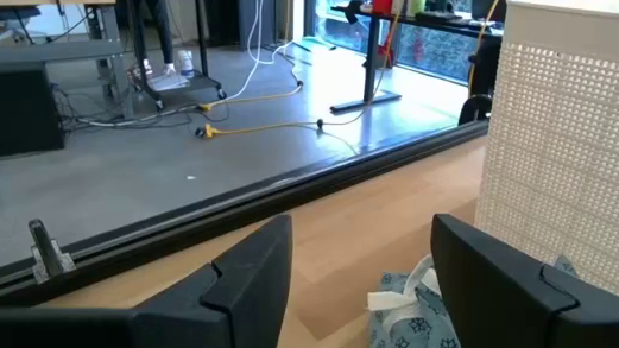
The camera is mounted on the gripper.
Prompt: the depth at the point at 519,203 in m?
Response: Approximately 0.28 metres.

Prompt: Tell me the distance from the viewpoint to the point at 315,114. I need it in m.
Response: 2.93 metres from the camera.

Prompt: Give the depth of the point at 166,177 relative to the camera. I need it in m.
Response: About 2.07 metres.

Prompt: How much more distant from the viewpoint is the point at 127,240 than the point at 614,219 in m?
Response: By about 0.10 metres.

Prompt: I'd like the distance from the camera to the point at 241,69. I need it in m.
Response: I'd say 3.85 metres.

